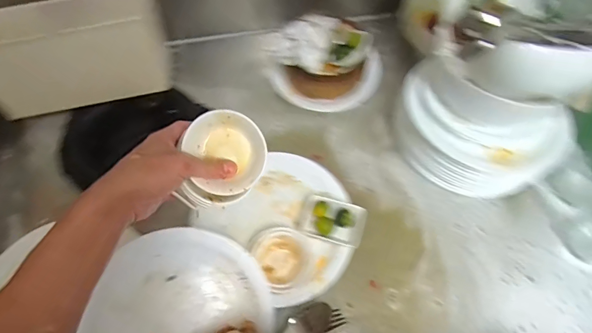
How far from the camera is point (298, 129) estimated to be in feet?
2.160

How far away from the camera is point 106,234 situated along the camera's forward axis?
1.117 ft

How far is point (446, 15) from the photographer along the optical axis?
53.6 cm

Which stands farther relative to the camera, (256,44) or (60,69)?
(256,44)

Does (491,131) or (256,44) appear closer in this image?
(491,131)

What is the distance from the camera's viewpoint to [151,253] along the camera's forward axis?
0.484 metres

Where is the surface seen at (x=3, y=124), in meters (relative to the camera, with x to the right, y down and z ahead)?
(-0.453, -0.065, 0.606)

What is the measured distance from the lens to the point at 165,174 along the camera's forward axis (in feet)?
1.205

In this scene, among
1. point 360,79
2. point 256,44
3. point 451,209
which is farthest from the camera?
point 256,44

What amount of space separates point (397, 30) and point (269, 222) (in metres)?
0.444

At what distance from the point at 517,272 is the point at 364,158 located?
0.273 metres

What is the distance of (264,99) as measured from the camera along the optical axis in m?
0.660

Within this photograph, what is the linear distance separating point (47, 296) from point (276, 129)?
0.417 m

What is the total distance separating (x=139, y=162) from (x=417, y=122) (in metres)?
0.390

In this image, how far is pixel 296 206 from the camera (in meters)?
0.578

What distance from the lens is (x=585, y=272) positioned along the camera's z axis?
56.0 cm

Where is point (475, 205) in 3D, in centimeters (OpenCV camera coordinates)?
(28.0, 6.1, 60.9)

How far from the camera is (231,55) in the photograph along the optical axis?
2.754 ft

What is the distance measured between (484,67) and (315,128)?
10.92 inches

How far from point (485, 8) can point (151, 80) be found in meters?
0.535

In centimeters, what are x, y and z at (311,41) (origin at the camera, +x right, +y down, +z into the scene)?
(2.4, -19.1, 60.0)

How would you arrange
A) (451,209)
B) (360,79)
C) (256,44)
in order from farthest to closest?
(256,44) → (360,79) → (451,209)

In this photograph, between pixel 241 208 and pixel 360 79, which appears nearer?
pixel 241 208
